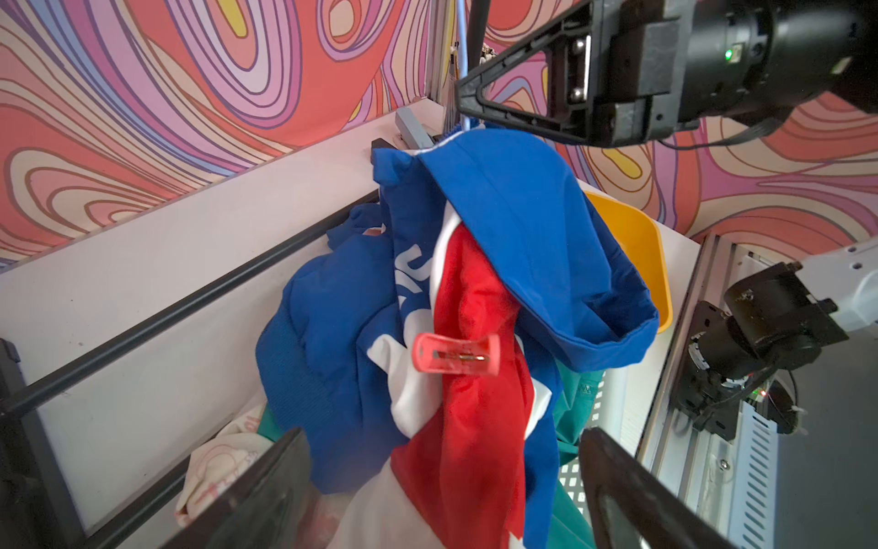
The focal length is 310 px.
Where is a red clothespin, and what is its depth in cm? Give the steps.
Position in the image: (456, 353)
Edge pixels: (411, 354), (500, 355)
Apparent size = √((500 − 411)² + (355 − 354)²) = 89 px
Physical size ≈ 3.9 cm
Depth = focal length × physical size / apparent size = 310 × 3.9 / 89 = 13.6 cm
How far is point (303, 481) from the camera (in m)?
0.094
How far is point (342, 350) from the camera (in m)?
0.201
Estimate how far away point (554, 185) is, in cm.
16.9
